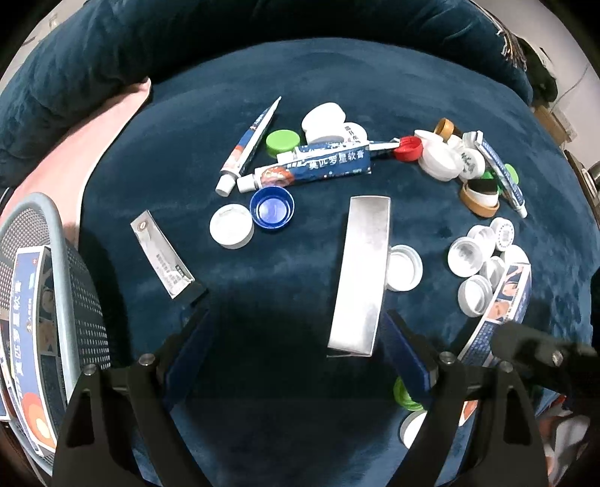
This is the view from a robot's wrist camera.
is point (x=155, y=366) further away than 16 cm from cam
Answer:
No.
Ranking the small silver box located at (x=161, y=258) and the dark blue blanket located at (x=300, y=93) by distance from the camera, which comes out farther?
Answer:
The dark blue blanket.
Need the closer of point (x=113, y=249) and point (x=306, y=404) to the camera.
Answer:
Point (x=306, y=404).
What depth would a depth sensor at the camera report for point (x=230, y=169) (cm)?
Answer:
About 16.3 cm.
